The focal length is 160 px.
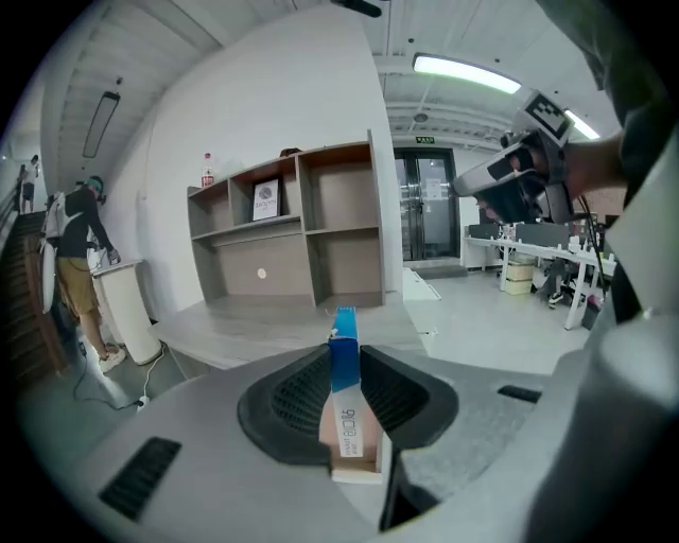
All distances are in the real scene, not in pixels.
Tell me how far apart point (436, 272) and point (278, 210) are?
302.1 cm

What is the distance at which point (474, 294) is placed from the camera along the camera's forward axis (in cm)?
187.0

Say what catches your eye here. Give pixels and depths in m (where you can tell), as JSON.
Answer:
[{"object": "person", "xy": [73, 265]}, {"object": "box", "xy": [345, 361], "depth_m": 0.105}]

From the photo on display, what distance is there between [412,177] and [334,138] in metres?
2.926

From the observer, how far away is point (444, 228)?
9.443ft

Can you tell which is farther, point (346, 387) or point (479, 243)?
point (479, 243)

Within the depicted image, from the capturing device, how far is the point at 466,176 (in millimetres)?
146

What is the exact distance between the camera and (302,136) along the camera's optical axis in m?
0.553

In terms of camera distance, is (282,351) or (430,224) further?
(430,224)

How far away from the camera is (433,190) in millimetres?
2735

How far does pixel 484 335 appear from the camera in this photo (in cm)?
109.6

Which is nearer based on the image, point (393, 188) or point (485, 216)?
point (393, 188)

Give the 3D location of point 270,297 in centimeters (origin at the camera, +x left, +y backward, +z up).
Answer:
(33.6, -71.6, -13.0)

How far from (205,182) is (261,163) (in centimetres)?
39.8

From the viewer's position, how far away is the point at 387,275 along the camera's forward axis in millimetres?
646

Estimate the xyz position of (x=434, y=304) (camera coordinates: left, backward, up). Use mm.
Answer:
(-582, -907, -218)

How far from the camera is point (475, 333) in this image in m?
1.152

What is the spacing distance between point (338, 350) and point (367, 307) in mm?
451
